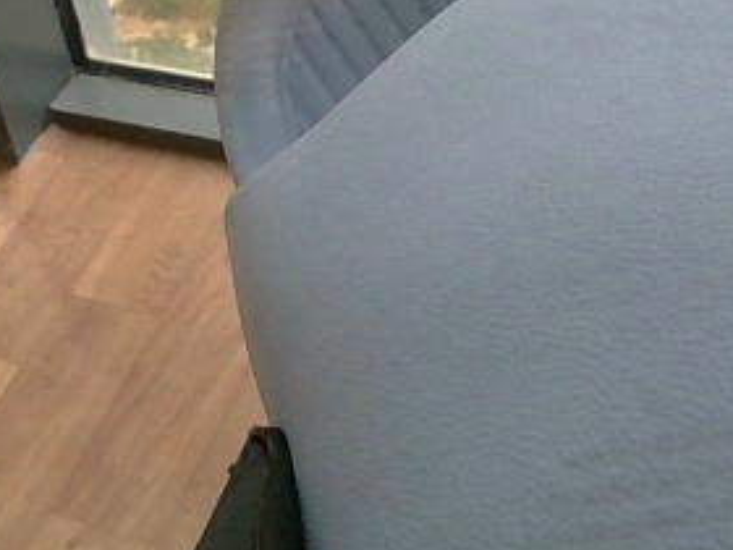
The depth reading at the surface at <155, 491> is 88.4cm.
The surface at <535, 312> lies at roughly 7.6cm from the camera.
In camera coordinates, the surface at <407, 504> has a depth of 7.4cm.
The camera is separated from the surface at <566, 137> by 8.2cm.
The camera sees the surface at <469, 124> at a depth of 8.9cm.
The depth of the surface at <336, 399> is 8.3cm.
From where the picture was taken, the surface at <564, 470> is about 7.0cm away.
